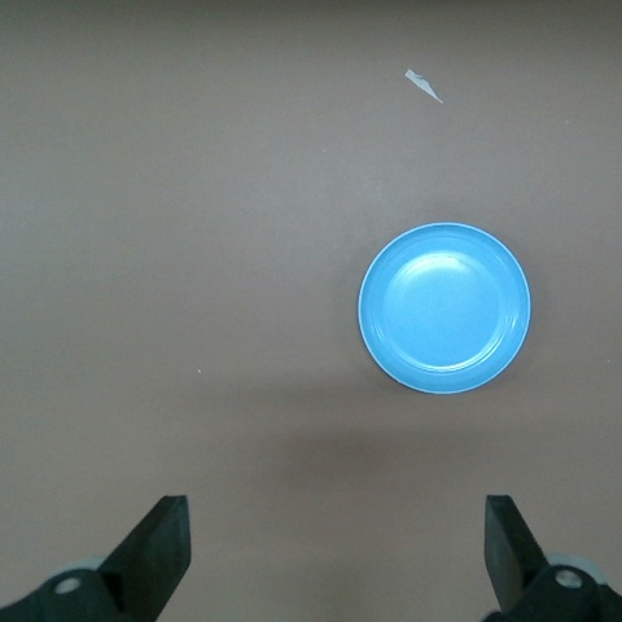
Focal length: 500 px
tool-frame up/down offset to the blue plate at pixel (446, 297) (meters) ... 0.047 up
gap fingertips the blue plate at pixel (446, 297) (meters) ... 0.445
